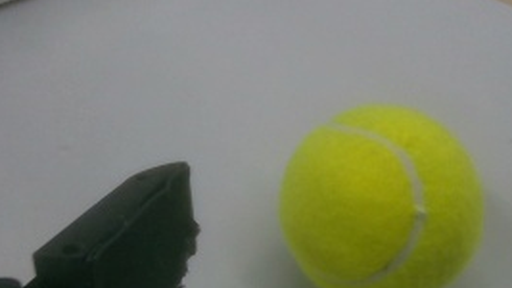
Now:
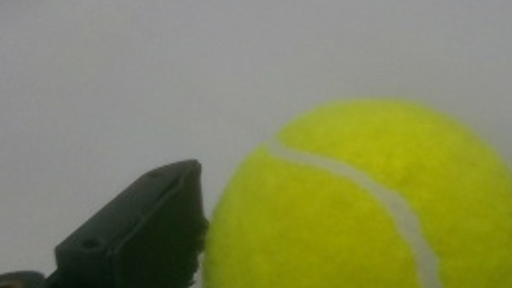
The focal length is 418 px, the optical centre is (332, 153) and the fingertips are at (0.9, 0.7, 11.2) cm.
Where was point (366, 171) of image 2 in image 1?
[388, 138]
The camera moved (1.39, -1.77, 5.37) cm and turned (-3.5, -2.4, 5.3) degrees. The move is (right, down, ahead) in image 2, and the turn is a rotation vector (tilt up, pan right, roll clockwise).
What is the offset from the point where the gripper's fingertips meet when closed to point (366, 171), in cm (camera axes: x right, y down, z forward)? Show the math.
In image 1: (388, 138)
Lens distortion: small
Without the rotation = (388, 138) rotated by (3.5, 2.4, -5.3) degrees = (403, 106)
Disparity in y = 106 - 171 = -65 px
Pixels from centre = 106 - 153 = -47 px
Depth = (focal length × move down - pixels from centre × move ahead) / disparity = (418 × (-1.77) - (-47) × 5.37) / (-65) = (-739.86 - (-252.39)) / (-65) = -487.47 / (-65) = 7.5 cm
Right of the camera = (x - centre x) × depth / focal length = (366 - 332) × 7.5 / 418 = 0.6 cm
Down from the camera = (y - centre y) × depth / focal length = (171 - 153) × 7.5 / 418 = 0.3 cm
From the fingertips = (right, down, depth) - fingertips = (0.6, 0.3, 7.5) - (0.9, 0.7, 11.2) = (-0.3, -0.4, -3.7) cm
Is that point where the fingertips would close? maybe
